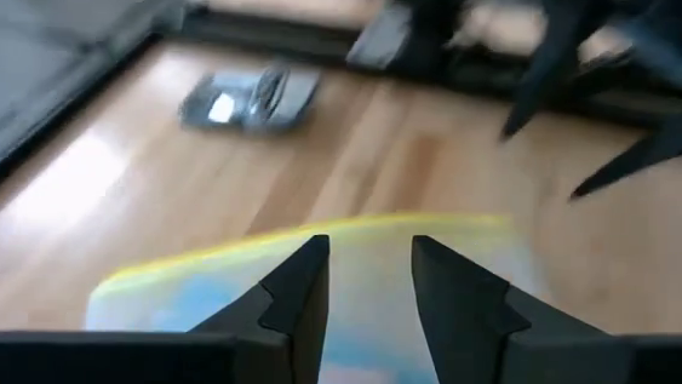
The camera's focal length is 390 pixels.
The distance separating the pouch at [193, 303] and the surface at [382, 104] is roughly 26.5 centimetres.
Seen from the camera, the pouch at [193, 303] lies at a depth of 30.6 centimetres.
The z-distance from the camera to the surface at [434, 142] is 37.9 centimetres.
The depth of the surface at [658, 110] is 35.0 centimetres.
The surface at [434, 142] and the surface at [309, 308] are 33.4 centimetres apart.
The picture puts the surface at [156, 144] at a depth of 41.7 centimetres.
